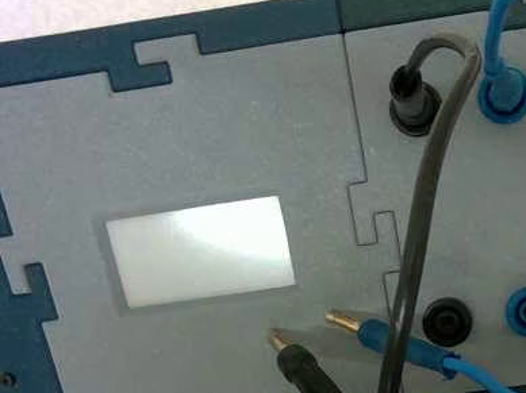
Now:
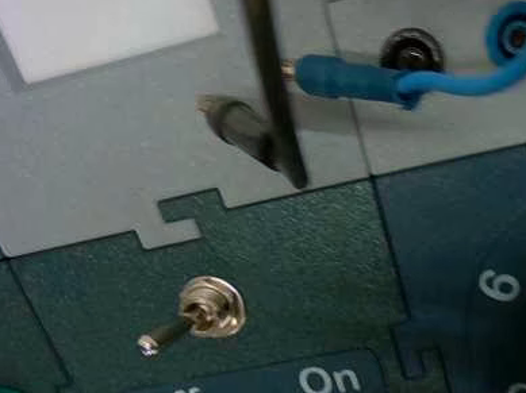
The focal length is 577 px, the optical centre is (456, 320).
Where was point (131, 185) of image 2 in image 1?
[202, 391]
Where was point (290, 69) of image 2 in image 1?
[350, 325]
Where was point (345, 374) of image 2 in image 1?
out of view
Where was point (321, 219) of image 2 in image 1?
out of view
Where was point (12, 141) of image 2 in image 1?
[107, 350]
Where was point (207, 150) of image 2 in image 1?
[271, 370]
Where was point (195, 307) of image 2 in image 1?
out of view
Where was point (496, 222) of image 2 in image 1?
out of view
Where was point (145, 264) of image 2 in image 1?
out of view
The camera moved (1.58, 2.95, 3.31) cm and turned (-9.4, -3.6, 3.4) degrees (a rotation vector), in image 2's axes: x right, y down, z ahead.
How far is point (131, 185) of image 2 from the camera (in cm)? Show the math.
Match in image 1: (202, 391)
Lens distortion: small
With the camera's turn undone = (202, 391) rotated by (9.4, 3.6, -3.4) degrees = (248, 309)
Disparity in y = 309 - 185 = 124 px
Pixels from centre = 309 - 320 = -11 px
Depth = (focal length * move down - pixels from centre * move ahead) / disparity = (577 * 2.95 - (-11) * 3.31) / 124 = (1702.15 - (-36.41)) / 124 = 1738.56 / 124 = 14.0 cm
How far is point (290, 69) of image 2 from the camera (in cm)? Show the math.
Match in image 1: (350, 325)
Lens distortion: small
With the camera's turn undone = (350, 325) rotated by (9.4, 3.6, -3.4) degrees = (384, 235)
Disparity in y = 235 - 69 = 166 px
Pixels from centre = 235 - 320 = -85 px
Depth = (focal length * move down - pixels from centre * move ahead) / disparity = (577 * 2.95 - (-85) * 3.31) / 166 = (1702.15 - (-281.35)) / 166 = 1983.5 / 166 = 11.9 cm
